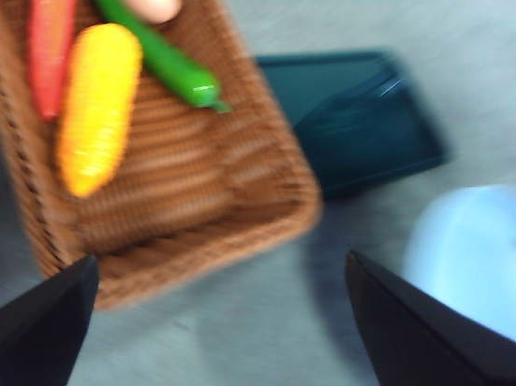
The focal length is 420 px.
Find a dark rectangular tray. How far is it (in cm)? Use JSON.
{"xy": [366, 124], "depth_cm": 47.7}
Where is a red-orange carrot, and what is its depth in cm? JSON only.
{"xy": [52, 21], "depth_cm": 31.1}
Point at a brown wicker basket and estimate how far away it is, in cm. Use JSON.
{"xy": [197, 246], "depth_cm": 27.5}
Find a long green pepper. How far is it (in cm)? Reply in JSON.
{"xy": [161, 54], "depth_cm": 35.3}
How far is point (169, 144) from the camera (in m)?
0.35
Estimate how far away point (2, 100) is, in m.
0.26
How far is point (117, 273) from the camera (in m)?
0.25
